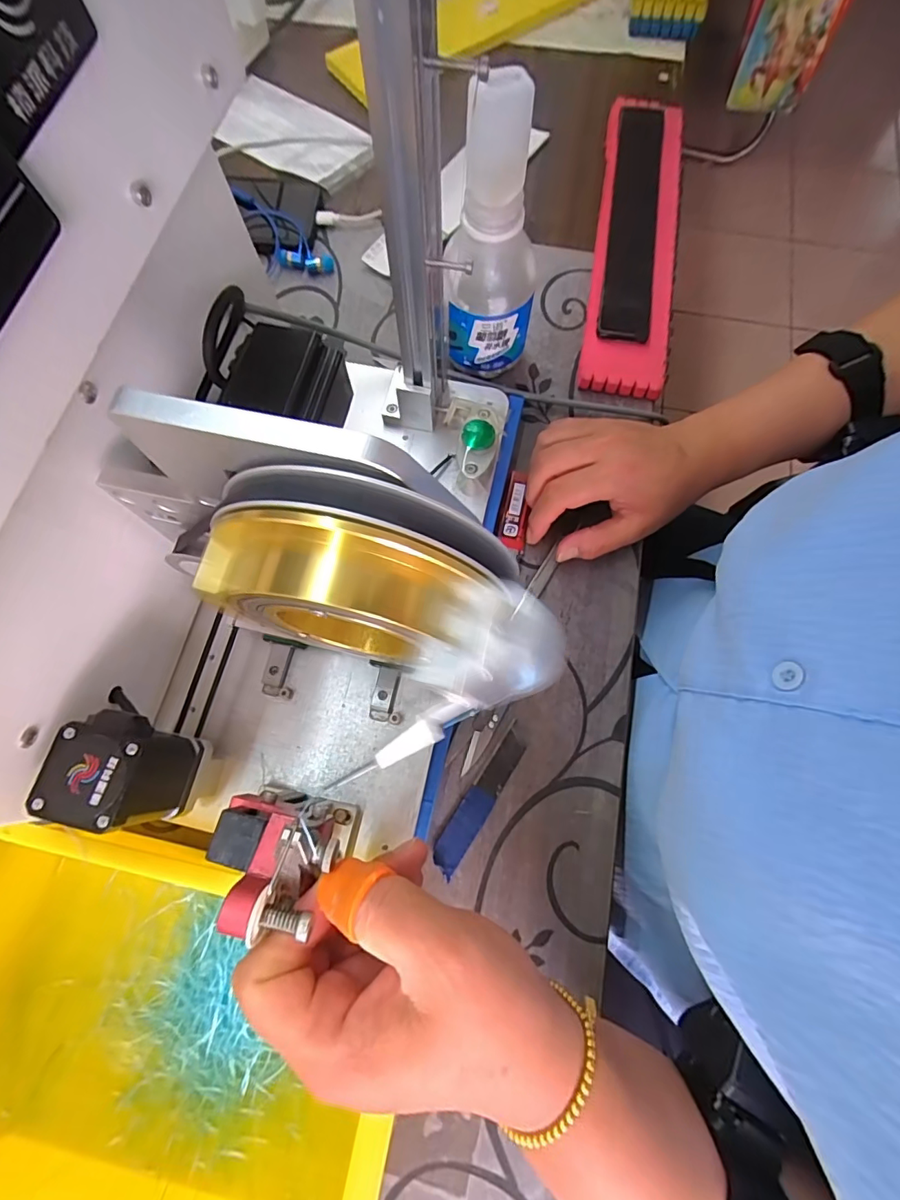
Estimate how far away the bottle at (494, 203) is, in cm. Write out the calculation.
Edge pixels: (490, 68), (488, 376)
True size ≈ 20.5 cm
Apparent size = √((490 − 488)² + (376 − 68)²) = 308 px
Focal length ≈ 490 px
Depth = focal length × true size ÷ apparent size = 490 × 20.5 ÷ 308 = 32.6 cm
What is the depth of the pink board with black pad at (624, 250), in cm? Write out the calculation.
Edge pixels: (654, 101), (618, 396)
True size ≈ 26.2 cm
Apparent size = √((654 − 618)² + (396 − 101)²) = 297 px
Depth = focal length × true size ÷ apparent size = 490 × 26.2 ÷ 297 = 43.2 cm
